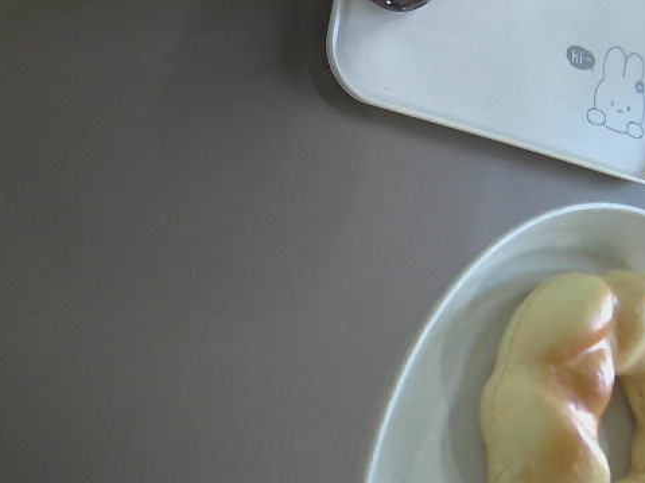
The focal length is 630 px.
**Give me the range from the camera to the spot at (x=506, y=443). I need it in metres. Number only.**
0.186

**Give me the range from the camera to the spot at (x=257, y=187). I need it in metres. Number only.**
0.362

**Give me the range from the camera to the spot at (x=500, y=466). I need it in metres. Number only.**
0.187

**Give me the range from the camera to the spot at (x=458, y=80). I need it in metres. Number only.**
0.417

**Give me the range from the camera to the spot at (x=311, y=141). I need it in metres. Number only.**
0.375

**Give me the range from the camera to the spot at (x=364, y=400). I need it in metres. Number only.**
0.397

